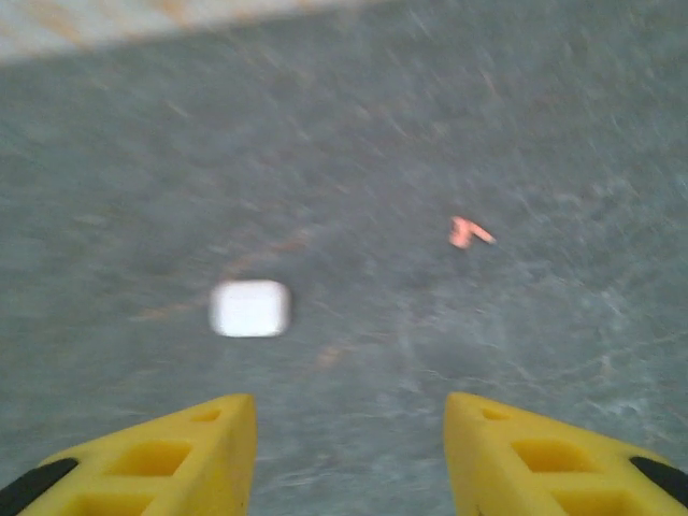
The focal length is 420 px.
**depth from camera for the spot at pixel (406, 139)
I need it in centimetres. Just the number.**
36.0

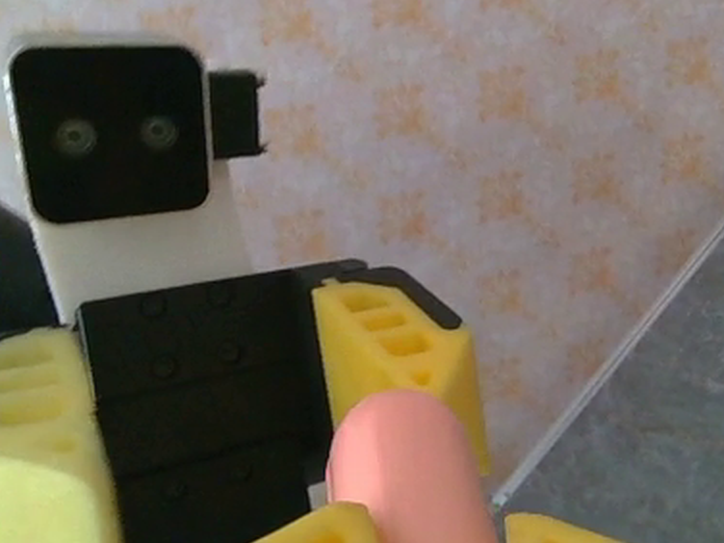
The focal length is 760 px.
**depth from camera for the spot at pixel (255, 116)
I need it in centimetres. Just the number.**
20.5

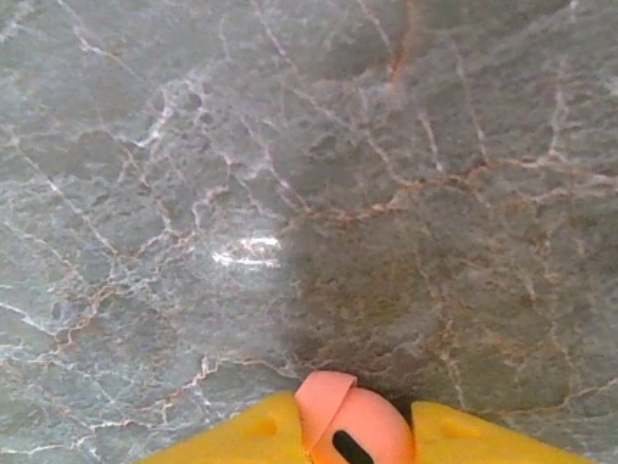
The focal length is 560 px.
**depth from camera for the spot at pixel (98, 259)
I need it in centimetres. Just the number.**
9.5

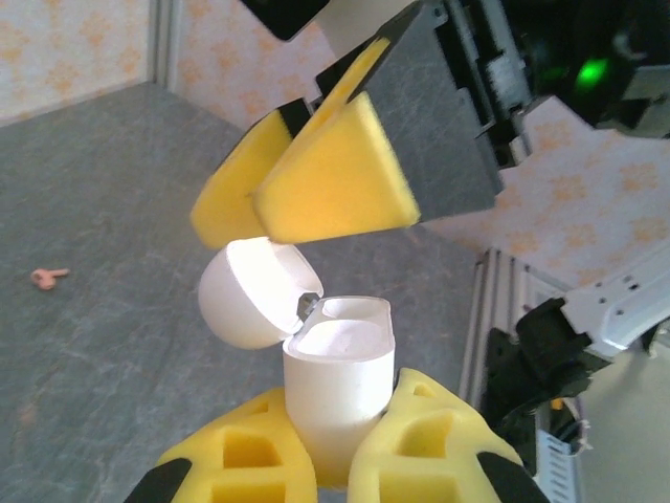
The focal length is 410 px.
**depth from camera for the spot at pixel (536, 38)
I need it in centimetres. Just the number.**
18.5

